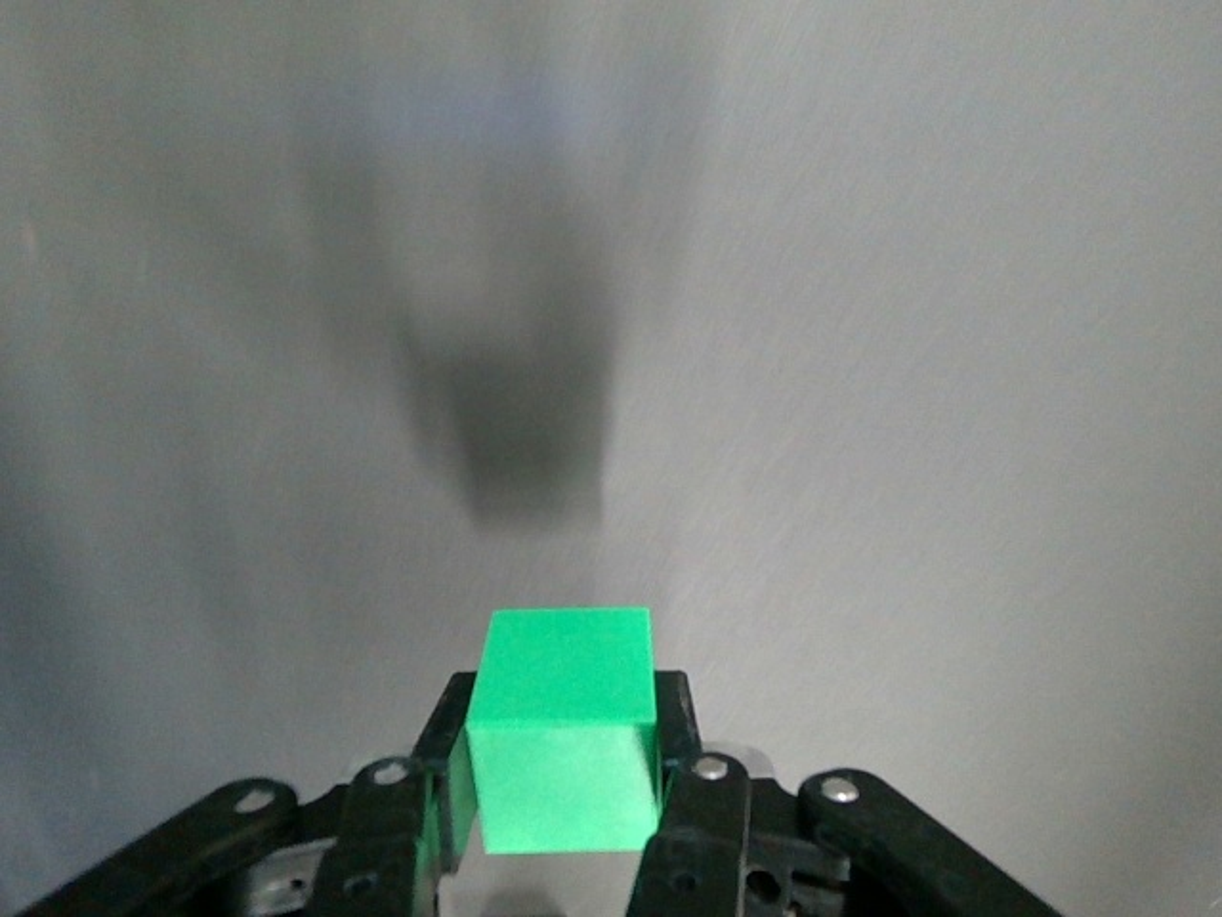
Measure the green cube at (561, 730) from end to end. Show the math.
True size ~ 4.7 cm
Opposite edges: (558, 610), (565, 851)
Size in the image = sqrt((565 - 558)**2 + (851 - 610)**2) = 241 px
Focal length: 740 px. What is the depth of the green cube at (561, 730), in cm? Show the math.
Depth = focal length * true size / size in the image = 740 * 4.7 / 241 = 14.4 cm
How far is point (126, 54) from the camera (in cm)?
15.4
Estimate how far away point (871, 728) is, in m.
0.24
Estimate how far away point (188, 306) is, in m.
0.18
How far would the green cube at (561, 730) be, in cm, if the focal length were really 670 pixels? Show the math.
Depth = focal length * true size / size in the image = 670 * 4.7 / 241 = 13.1 cm
